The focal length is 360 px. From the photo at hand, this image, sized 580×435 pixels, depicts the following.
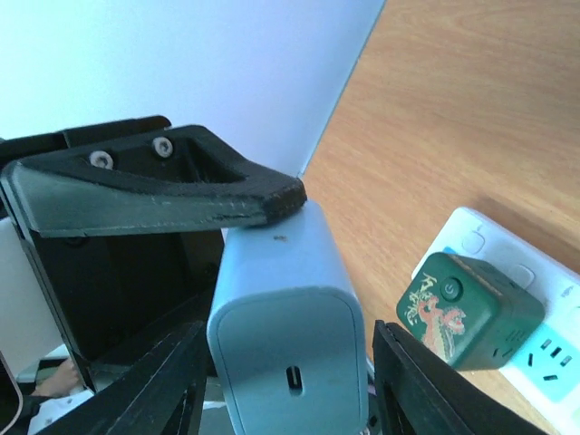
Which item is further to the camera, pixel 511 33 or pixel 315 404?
pixel 511 33

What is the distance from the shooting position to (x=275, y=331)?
2.84 inches

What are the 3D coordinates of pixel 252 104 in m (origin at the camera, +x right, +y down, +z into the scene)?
(-0.054, -0.170, 0.549)

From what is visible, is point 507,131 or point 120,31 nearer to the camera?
point 507,131

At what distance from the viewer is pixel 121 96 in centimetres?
47.8

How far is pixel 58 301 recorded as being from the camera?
11.4cm

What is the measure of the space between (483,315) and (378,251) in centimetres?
19.7

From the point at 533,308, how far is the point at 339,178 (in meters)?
0.30

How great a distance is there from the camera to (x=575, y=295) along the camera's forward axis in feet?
0.69

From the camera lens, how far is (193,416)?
0.267ft

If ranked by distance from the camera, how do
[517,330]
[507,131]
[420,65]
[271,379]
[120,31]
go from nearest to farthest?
[271,379] → [517,330] → [507,131] → [420,65] → [120,31]

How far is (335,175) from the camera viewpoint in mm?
488

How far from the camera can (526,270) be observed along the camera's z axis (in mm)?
234

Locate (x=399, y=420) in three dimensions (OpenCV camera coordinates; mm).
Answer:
(27, 49, 84)

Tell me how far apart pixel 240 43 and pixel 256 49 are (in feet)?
0.08

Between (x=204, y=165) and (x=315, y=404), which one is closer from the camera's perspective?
(x=315, y=404)

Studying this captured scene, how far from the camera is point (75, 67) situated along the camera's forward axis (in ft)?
1.46

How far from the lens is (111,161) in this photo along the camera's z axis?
0.11 m

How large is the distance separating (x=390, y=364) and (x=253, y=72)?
0.51 meters

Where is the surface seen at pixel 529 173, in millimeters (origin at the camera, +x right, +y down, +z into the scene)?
(188, -32, 274)

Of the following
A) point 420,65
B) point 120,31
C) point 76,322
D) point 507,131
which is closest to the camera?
point 76,322

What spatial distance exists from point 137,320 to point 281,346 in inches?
3.19

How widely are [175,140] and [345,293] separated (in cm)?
8.9
